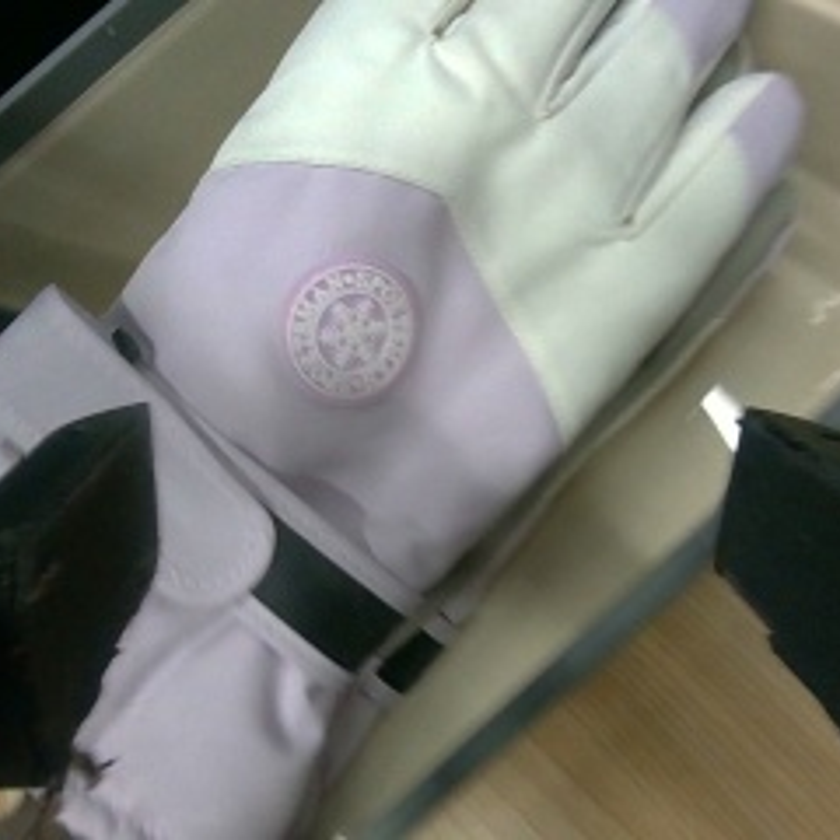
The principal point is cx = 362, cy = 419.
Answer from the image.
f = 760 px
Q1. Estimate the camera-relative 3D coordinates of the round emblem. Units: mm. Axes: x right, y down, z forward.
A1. (-2, -21, 161)

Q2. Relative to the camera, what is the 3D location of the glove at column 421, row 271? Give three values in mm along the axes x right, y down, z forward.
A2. (13, -32, 165)

